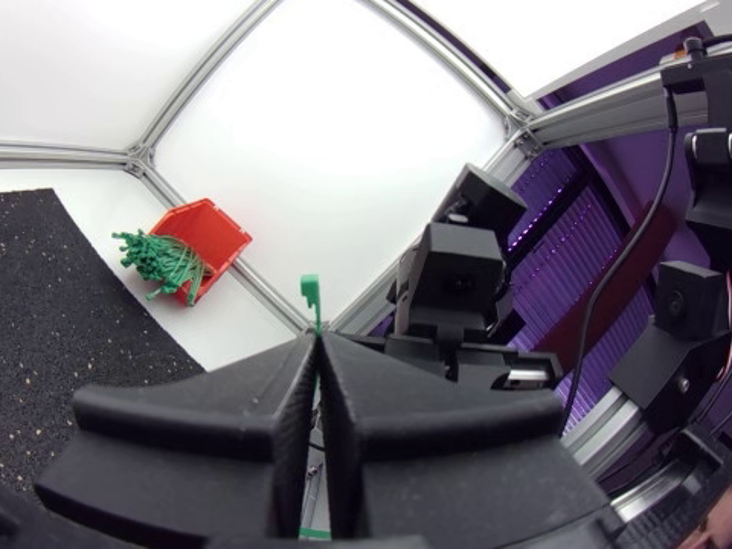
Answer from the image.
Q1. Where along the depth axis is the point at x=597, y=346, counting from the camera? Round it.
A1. 270 cm.

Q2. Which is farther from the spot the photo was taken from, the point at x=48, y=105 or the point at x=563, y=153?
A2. The point at x=563, y=153.

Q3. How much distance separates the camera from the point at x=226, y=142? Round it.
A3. 77 cm.

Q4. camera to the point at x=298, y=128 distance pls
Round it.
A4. 77 cm.

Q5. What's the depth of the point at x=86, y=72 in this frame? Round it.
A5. 41 cm.

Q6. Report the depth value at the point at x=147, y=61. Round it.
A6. 54 cm.

